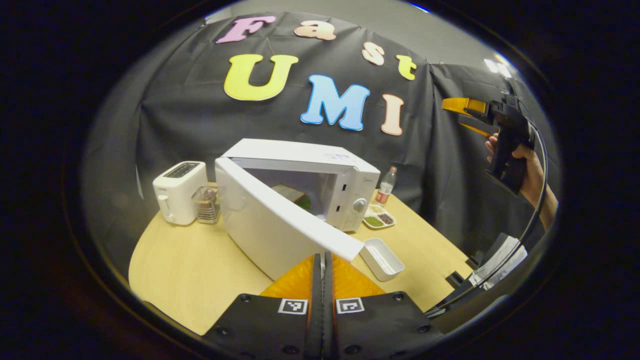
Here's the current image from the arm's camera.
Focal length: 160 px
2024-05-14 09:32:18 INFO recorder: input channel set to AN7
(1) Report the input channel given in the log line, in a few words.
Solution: Channel AN7
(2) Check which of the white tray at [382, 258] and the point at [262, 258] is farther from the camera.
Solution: The white tray at [382, 258]
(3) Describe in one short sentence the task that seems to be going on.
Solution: Someone seems to be using hand-held grippers to open or close a microwave or handle the items around it.
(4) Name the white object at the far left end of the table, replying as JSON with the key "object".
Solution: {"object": "toaster"}
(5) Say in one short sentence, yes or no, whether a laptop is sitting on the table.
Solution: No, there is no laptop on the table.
